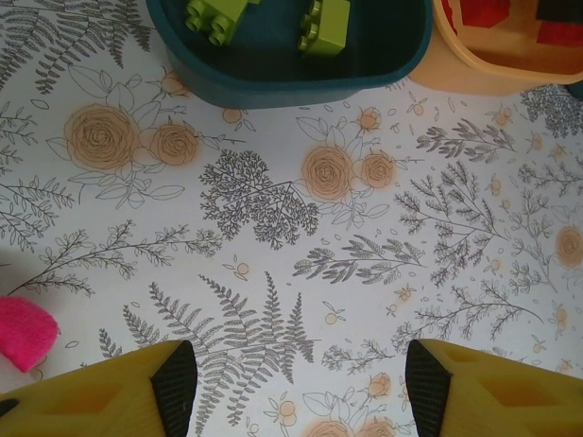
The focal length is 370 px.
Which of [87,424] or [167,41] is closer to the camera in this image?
[87,424]

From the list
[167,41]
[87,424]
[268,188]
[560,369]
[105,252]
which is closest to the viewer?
[87,424]

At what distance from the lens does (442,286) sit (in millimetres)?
295

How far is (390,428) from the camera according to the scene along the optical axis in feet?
0.893

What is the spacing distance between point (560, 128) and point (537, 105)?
3.6 cm

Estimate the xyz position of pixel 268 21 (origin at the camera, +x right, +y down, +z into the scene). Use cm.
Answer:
(-1.6, -13.6, 25.3)

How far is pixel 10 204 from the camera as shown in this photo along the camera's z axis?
0.202 meters

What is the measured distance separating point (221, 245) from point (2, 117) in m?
0.140

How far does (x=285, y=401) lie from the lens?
24.7 cm

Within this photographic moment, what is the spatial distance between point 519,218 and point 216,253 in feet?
0.882

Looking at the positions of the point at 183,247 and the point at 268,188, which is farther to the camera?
the point at 268,188

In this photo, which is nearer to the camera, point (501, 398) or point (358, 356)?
point (501, 398)

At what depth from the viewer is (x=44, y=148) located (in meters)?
0.209

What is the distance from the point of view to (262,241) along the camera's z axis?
24.7 cm

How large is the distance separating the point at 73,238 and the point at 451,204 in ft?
0.898

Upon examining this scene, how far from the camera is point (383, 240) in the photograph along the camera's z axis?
278mm

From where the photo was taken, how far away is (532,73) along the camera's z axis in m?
0.247

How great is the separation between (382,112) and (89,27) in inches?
8.03

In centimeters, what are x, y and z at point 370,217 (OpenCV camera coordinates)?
(6.0, -0.1, 27.6)

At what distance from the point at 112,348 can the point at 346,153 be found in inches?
7.85

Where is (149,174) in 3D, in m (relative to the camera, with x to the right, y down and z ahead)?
(-0.087, -0.027, 0.226)

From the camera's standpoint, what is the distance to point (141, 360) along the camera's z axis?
0.079 metres

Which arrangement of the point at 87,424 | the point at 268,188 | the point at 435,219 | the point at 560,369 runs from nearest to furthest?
the point at 87,424, the point at 268,188, the point at 435,219, the point at 560,369
